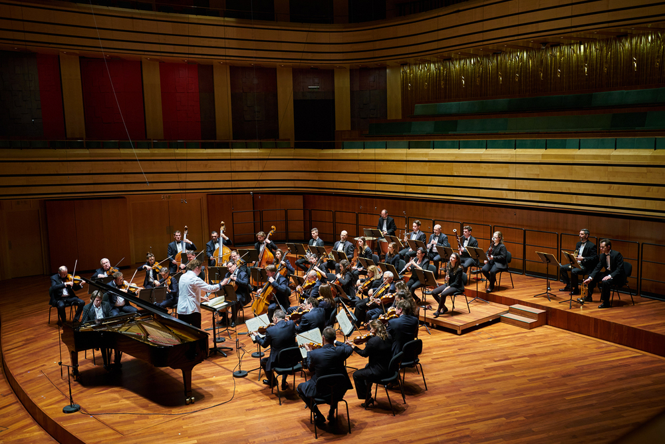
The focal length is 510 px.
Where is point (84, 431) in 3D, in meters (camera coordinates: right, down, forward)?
(-3.03, 2.56, 6.28)

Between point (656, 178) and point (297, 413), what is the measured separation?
7.81 metres

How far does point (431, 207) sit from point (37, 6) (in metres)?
11.6

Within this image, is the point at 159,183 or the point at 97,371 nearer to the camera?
the point at 97,371

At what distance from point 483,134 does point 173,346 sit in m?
9.62

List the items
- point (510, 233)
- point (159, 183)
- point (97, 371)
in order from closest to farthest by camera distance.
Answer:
point (97, 371) → point (510, 233) → point (159, 183)

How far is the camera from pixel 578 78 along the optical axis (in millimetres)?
13219

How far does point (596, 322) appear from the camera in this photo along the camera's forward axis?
8.60 meters

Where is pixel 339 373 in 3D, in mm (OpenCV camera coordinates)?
(80, 1748, 5918)

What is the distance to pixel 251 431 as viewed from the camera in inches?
242

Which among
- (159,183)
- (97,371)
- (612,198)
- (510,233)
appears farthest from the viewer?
(159,183)

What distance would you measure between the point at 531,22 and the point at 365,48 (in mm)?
5555

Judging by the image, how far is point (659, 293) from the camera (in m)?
9.79

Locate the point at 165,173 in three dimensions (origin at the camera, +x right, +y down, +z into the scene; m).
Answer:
(-4.83, -1.41, 14.90)

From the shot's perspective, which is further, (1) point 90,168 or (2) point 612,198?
(1) point 90,168

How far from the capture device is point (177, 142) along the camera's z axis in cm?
1590

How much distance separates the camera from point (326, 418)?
6418 mm

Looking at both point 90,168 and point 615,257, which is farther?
point 90,168

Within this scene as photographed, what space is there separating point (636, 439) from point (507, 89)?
1536cm

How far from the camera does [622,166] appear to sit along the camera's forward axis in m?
10.0

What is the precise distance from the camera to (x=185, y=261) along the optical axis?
11297 mm

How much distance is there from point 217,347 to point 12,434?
10.2ft

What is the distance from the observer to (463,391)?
6.91 m
